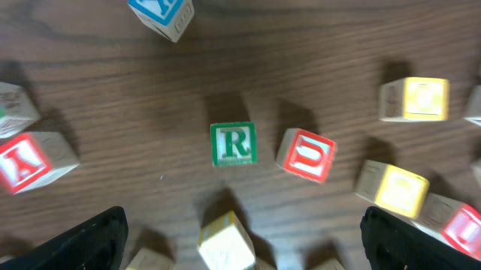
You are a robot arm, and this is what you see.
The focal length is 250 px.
If the green-bordered cube @ (233, 135) were mistakenly moved to exactly where the soccer-ball block @ (415, 97) is, would it shift to the left or right?

right

If the column index for the red-faced cube @ (37, 156) were accidentally copied from the green-bordered cube @ (233, 135), would it be too small or too large, with columns numbered left to right?

too large

Suppose the image is rotated so its right edge becomes the top edge. Would the soccer-ball block @ (415, 97) be above or below the red-faced cube @ (37, 156)?

above

